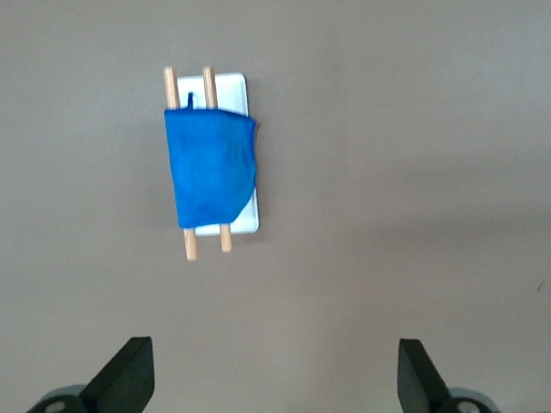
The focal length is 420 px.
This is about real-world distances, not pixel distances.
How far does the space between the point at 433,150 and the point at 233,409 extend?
0.556 metres

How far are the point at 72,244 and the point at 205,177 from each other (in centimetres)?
31.3

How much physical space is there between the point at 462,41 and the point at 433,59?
0.048m

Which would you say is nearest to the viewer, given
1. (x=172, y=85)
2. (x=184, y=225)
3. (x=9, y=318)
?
(x=172, y=85)

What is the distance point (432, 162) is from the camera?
626 millimetres

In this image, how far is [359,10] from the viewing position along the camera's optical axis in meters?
0.597

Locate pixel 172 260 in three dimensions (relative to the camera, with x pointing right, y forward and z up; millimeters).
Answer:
(-169, 697, -88)

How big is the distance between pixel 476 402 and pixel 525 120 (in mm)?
617

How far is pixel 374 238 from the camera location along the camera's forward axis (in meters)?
0.657

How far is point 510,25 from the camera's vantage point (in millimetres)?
579

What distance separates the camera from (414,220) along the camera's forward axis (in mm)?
645

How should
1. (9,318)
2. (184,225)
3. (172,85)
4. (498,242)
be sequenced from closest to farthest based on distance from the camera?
(172,85) < (184,225) < (498,242) < (9,318)

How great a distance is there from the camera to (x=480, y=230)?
2.090 feet

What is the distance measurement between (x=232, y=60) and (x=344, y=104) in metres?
0.180

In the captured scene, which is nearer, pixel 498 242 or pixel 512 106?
pixel 512 106

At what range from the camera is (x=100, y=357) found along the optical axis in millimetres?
741

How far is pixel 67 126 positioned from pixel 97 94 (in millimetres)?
71

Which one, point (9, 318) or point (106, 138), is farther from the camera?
point (9, 318)

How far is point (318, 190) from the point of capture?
2.138 ft

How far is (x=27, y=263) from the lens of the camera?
721mm

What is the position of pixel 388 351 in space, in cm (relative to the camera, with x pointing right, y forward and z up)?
(19.0, 68.9, -24.5)

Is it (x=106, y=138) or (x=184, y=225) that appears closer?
(x=184, y=225)

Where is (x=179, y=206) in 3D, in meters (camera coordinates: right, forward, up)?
(-0.122, 0.545, 0.000)
